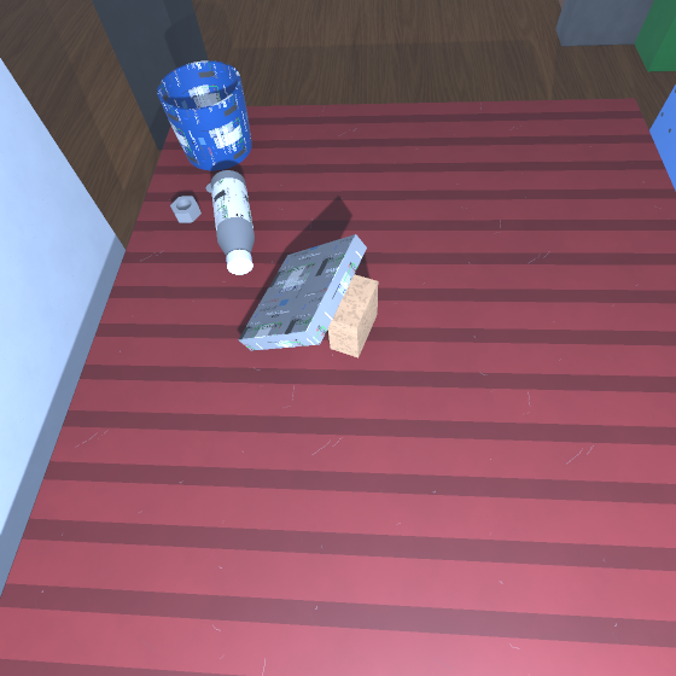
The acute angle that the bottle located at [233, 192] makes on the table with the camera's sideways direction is 78 degrees.
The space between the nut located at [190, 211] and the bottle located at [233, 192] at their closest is 2.2 centimeters.
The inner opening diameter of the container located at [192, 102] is 10.4 centimeters.
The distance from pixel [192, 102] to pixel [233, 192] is 20.2 centimeters.
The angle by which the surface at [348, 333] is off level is 90 degrees.
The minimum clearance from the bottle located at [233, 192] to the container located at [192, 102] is 5.7 centimeters.
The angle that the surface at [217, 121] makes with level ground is 88 degrees.
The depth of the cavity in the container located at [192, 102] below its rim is 9.5 centimeters.
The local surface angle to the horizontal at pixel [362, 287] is 0 degrees.
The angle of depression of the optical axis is 59 degrees.
